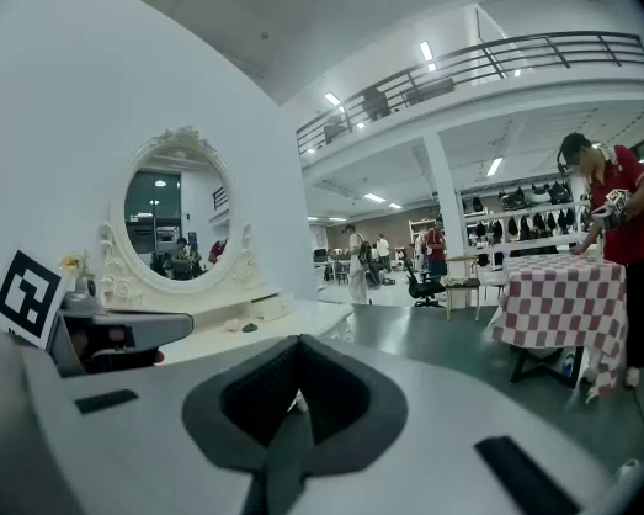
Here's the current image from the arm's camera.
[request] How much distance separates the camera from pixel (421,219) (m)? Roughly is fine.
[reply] 4.48
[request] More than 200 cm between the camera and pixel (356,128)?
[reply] yep
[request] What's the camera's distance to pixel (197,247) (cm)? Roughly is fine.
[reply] 68
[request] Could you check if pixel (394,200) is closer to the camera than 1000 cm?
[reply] yep
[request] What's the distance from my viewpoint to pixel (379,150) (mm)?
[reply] 2501
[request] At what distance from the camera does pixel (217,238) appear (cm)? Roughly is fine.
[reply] 76
